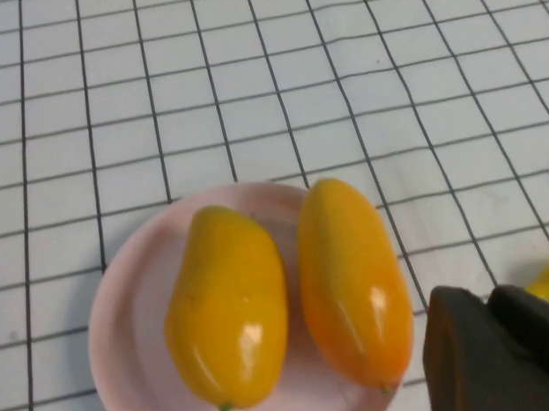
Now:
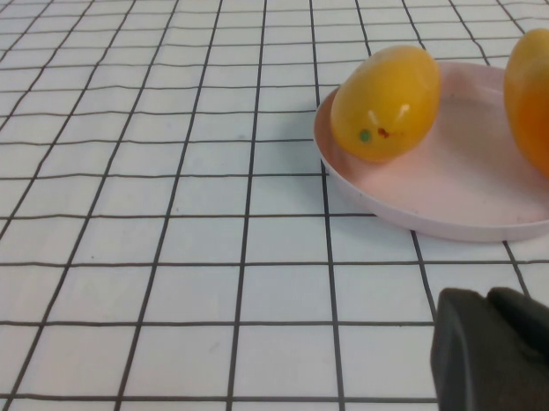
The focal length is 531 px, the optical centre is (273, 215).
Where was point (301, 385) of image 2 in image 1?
out of view
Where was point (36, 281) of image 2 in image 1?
out of view
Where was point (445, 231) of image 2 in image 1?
out of view
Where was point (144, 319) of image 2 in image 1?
out of view
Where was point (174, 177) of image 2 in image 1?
out of view
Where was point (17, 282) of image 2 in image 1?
out of view
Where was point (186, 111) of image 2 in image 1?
out of view
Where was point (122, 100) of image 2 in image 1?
out of view
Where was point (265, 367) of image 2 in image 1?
out of view
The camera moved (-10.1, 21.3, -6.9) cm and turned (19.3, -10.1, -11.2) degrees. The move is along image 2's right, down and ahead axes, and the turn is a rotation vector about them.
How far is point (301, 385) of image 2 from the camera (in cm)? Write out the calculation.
Match in image 1: out of view, so can't triangulate
Estimated depth ~ 23.5 cm
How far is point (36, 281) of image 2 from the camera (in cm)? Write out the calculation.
Match in image 1: out of view, so can't triangulate
Estimated depth ~ 29.1 cm
